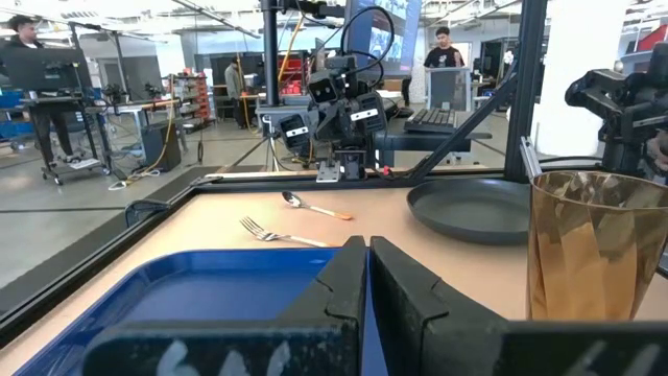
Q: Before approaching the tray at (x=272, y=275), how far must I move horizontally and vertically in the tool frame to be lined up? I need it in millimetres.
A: It's 96 millimetres left and 201 millimetres down.
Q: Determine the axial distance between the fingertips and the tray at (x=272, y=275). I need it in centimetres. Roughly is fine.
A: Roughly 28 centimetres.
